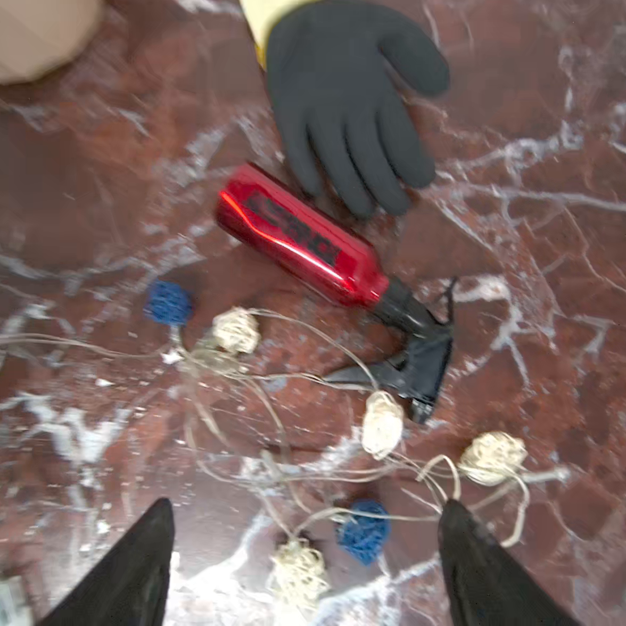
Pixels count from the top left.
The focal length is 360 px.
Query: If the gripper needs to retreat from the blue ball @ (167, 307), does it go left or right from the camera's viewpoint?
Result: right
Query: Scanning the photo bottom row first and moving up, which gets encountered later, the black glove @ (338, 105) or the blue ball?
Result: the black glove
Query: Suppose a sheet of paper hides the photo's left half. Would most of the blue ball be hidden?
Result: yes
